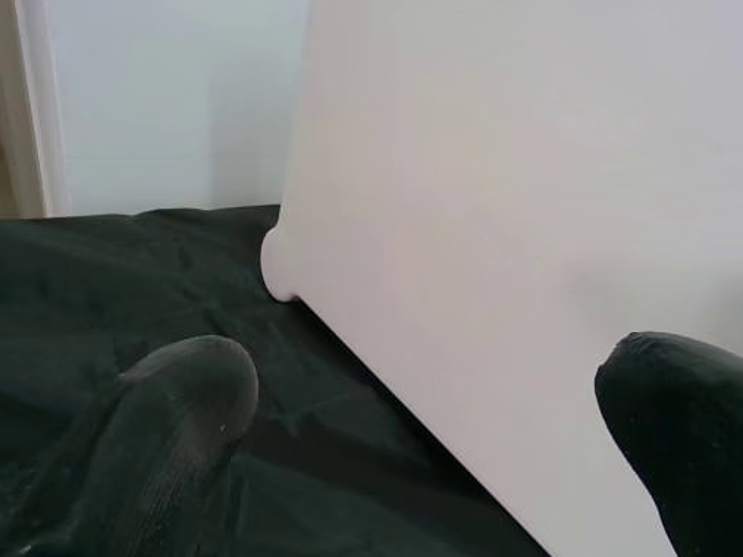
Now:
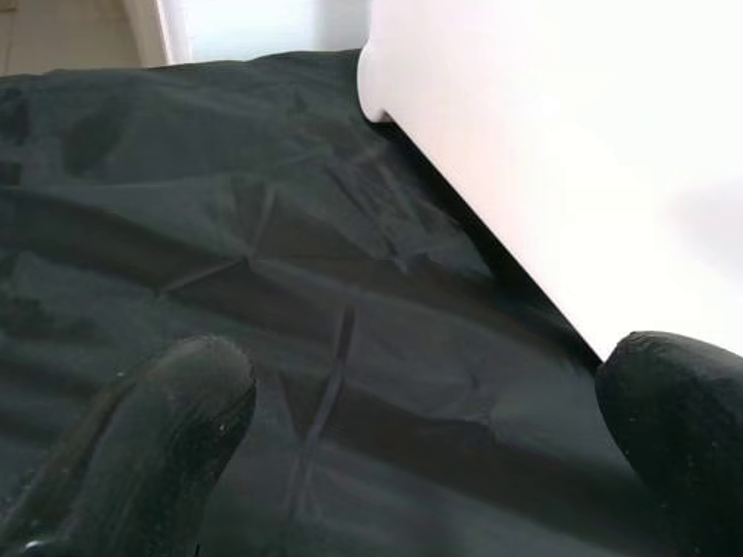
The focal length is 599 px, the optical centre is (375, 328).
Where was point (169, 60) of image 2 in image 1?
[48, 212]
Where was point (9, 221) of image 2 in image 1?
out of view
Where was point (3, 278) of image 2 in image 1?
out of view
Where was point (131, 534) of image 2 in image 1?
on the gripper
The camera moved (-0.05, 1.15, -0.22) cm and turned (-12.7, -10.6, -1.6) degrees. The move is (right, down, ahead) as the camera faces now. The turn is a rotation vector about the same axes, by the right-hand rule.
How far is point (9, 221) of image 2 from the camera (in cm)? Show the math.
Same point in image 1: out of view, so can't triangulate
Depth ≈ 31.5 cm
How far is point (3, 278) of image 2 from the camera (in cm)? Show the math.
Same point in image 1: out of view, so can't triangulate
Depth ≈ 28.4 cm
